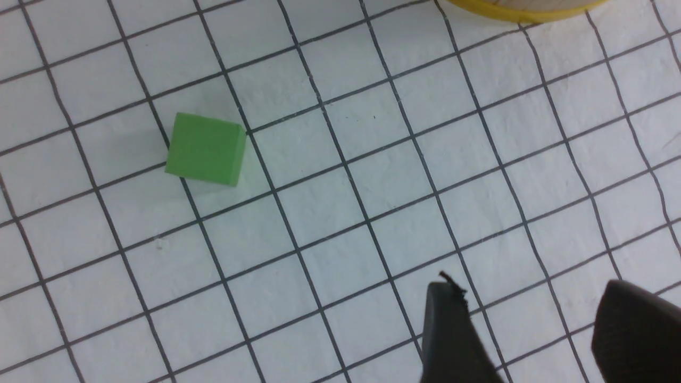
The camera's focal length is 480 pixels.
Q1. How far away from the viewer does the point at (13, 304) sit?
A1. 281 millimeters.

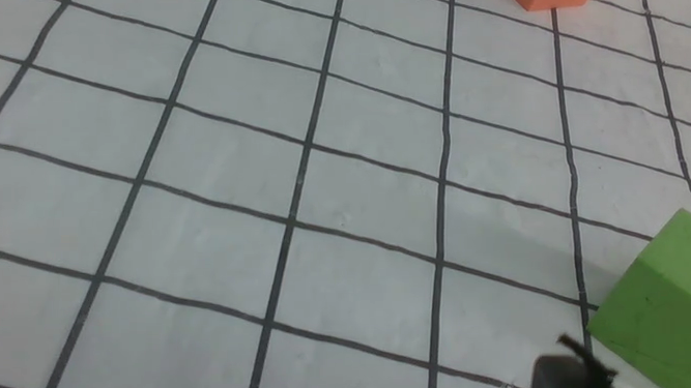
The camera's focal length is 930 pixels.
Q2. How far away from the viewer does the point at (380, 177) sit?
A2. 312 millimeters.

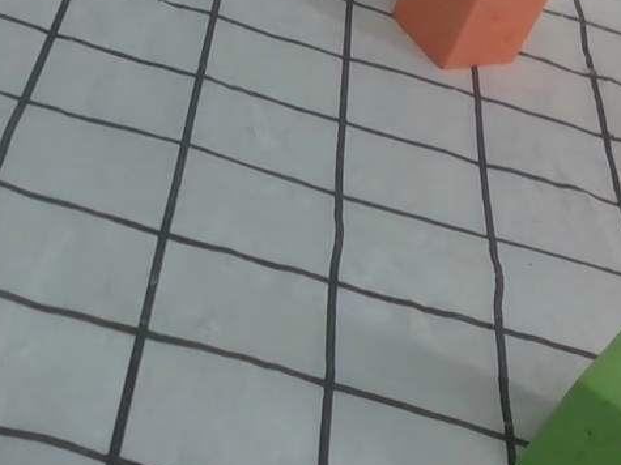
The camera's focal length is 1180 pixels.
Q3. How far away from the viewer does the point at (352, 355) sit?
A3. 301 millimeters.

